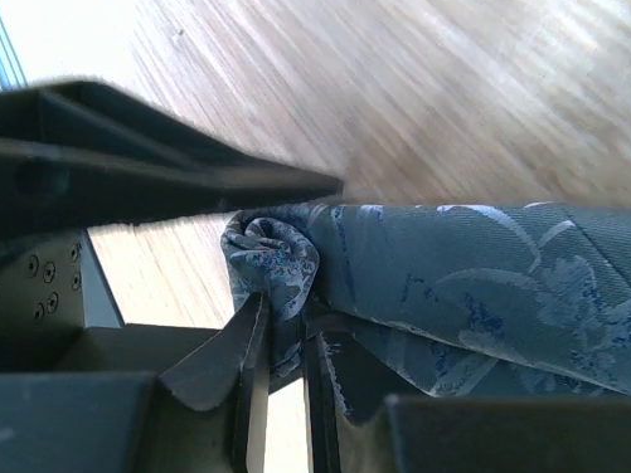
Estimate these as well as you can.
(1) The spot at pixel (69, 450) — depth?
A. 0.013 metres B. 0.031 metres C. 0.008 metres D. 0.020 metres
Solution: B
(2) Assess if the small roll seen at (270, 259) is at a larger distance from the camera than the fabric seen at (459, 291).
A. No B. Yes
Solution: B
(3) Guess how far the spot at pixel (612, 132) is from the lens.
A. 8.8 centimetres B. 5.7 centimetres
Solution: A
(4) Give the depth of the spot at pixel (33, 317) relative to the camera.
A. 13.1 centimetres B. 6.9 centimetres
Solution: A
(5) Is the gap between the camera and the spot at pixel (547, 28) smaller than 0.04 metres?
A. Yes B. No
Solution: B
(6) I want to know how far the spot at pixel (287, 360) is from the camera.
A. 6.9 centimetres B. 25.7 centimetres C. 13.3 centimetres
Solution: C
